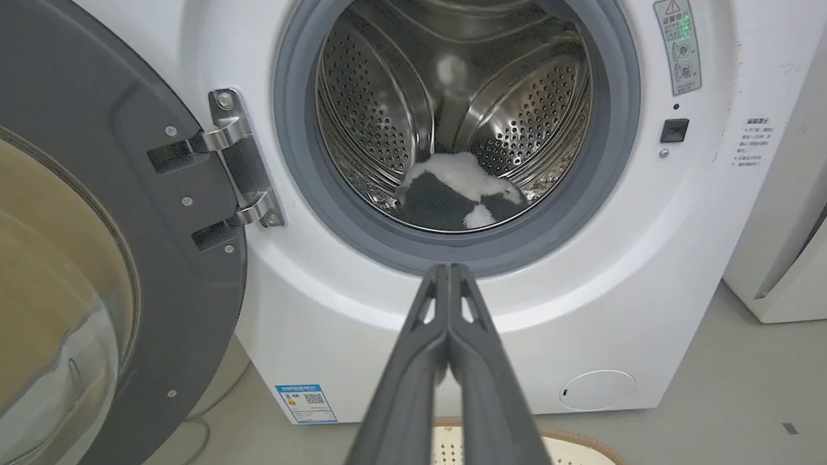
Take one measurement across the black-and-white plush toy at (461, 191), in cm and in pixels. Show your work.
Real span ≈ 20.2 cm
Edge pixels: (396, 195), (516, 188)
Span in the image = sqrt((516 - 396)^2 + (195 - 188)^2) = 120 px
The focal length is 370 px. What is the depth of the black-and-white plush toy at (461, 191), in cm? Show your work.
Distance from the camera = focal length * real span / span in the image = 370 * 20.2 / 120 = 62.3 cm
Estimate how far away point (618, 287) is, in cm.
43.1
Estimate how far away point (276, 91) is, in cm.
32.6
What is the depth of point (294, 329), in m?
0.47
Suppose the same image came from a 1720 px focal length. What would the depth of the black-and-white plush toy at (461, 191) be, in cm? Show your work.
Distance from the camera = focal length * real span / span in the image = 1720 * 20.2 / 120 = 289.5 cm
